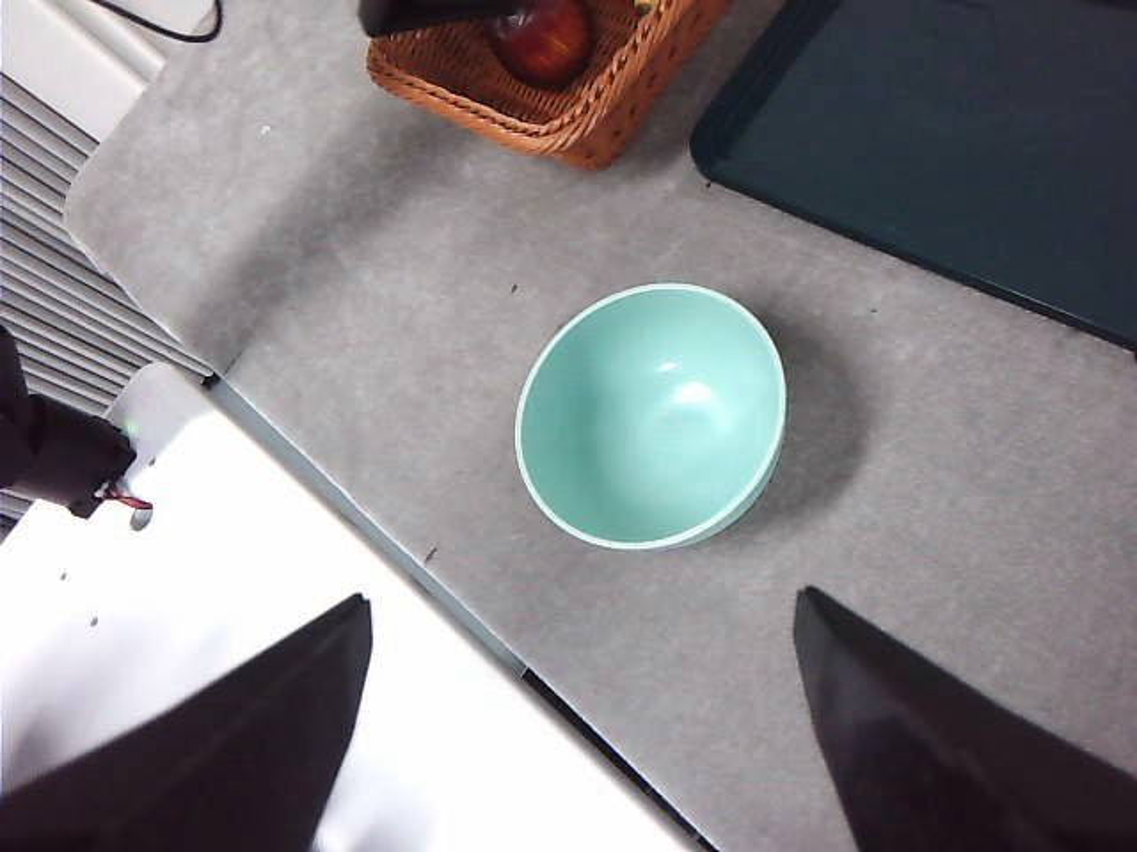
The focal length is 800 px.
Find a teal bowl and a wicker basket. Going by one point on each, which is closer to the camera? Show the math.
Teal bowl: at (652, 400), depth ≈ 39.2 cm
Wicker basket: at (445, 66), depth ≈ 52.2 cm
Comparison: 39.2 < 52.2
Closer to the camera: teal bowl
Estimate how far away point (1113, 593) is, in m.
0.29
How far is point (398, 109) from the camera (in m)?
0.56
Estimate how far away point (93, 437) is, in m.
0.52
